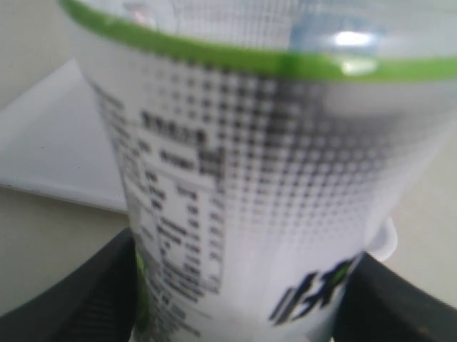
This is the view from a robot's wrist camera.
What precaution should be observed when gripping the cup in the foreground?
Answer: Grip gently to avoid crushing it.
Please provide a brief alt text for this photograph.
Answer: Close-up of a green-rimmed cup before a white object
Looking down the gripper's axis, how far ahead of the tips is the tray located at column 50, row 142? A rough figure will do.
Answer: 131 millimeters
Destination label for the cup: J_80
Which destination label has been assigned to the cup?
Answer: J_80
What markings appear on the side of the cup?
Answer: Rows of dark dashes and blotches
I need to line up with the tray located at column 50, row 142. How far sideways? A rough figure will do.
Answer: left 121 millimeters
